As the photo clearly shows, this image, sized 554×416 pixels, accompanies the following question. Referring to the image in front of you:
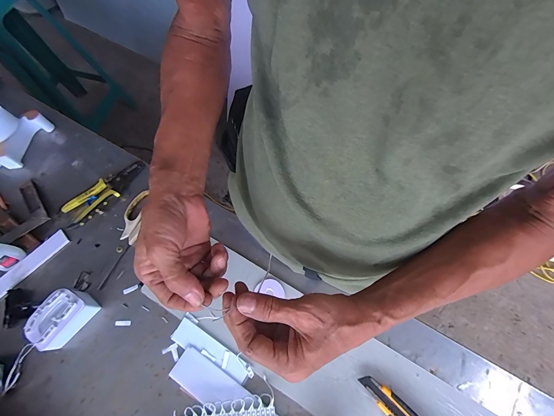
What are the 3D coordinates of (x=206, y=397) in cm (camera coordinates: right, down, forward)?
(-10.2, 27.8, 41.4)

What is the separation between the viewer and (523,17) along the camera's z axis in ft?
0.436

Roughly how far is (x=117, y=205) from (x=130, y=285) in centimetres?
16.3

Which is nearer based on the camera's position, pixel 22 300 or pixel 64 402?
pixel 64 402

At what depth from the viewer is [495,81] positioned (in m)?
0.158

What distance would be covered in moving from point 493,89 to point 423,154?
0.069m

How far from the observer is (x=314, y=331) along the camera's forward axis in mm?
247

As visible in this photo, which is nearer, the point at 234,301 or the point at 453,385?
the point at 234,301

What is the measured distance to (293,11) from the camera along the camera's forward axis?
0.187m

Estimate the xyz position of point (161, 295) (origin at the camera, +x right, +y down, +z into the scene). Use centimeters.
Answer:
(-11.6, 8.9, 28.6)

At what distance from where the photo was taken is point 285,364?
0.792 feet

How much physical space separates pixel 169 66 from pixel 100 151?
0.358 meters

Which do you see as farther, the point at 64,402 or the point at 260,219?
the point at 64,402

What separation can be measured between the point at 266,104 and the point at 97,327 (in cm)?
45.4

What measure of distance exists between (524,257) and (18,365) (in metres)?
0.655

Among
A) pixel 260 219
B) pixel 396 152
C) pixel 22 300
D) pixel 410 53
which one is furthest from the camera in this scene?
pixel 22 300

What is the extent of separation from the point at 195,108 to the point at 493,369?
56.3 centimetres

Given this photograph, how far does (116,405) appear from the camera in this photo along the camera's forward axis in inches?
16.73

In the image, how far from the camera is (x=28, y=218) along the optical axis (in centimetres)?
54.5

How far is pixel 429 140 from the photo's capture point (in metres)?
0.209

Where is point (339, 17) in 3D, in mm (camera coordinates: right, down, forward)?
(38, -115, 171)

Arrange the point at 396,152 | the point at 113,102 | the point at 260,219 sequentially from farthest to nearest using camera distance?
the point at 113,102, the point at 260,219, the point at 396,152

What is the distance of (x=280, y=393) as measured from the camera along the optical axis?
42.1 cm
